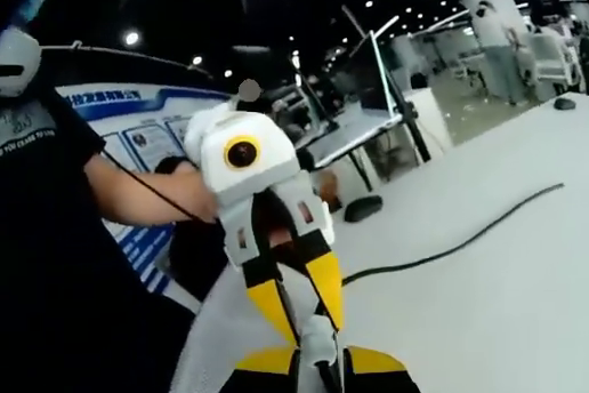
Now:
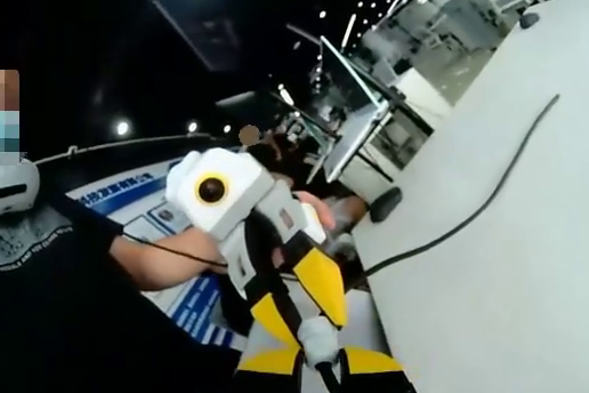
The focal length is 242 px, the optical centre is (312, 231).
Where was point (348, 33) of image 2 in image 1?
[382, 30]
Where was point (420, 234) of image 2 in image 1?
[389, 250]
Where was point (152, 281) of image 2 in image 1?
[119, 214]
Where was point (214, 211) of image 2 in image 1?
[232, 176]
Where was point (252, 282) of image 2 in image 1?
[254, 262]
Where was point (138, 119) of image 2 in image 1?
[150, 35]
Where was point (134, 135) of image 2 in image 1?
[139, 49]
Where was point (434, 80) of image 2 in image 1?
[443, 106]
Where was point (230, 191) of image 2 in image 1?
[257, 162]
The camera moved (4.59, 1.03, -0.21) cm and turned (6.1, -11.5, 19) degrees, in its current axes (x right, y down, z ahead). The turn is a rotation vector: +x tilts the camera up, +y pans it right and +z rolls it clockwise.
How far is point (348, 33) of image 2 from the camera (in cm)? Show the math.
Match in image 1: (382, 30)
Lens distortion: too large to triangulate
Depth ≈ 372.5 cm
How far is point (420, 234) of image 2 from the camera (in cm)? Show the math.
Match in image 1: (389, 250)
Lens distortion: too large to triangulate
Depth ≈ 38.1 cm
